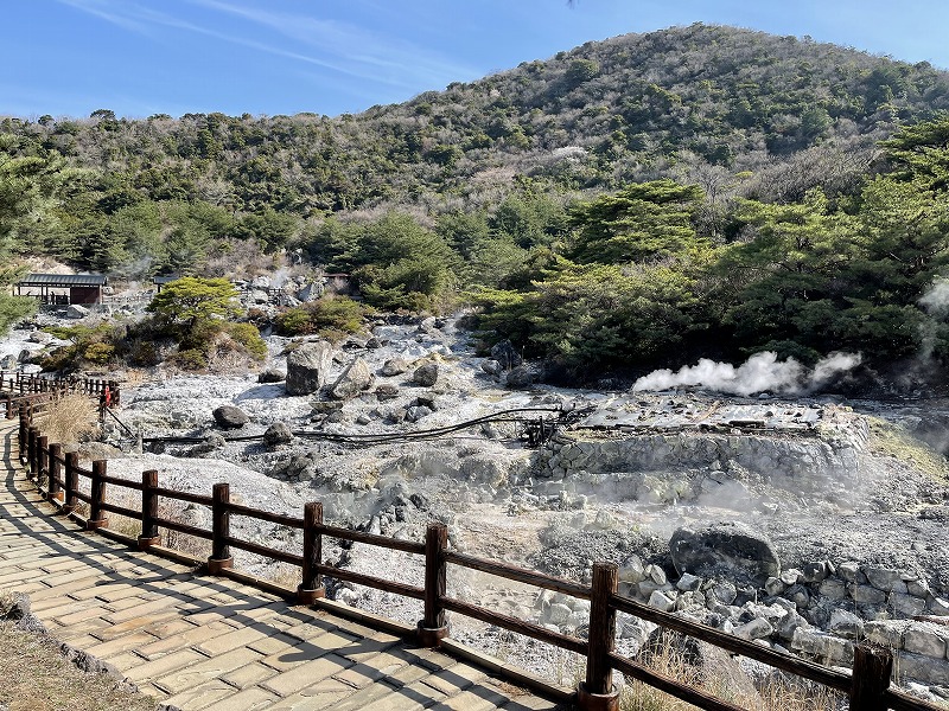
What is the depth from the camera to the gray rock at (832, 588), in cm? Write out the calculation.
Edges: (818, 589), (845, 589)
Actual size across the line of sight ≈ 35.2 cm
Apparent size = 845 − 818 = 27 px
Focal length ≈ 660 px
Depth = focal length × actual size ÷ apparent size = 660 × 35.2 ÷ 27 = 860.4 cm
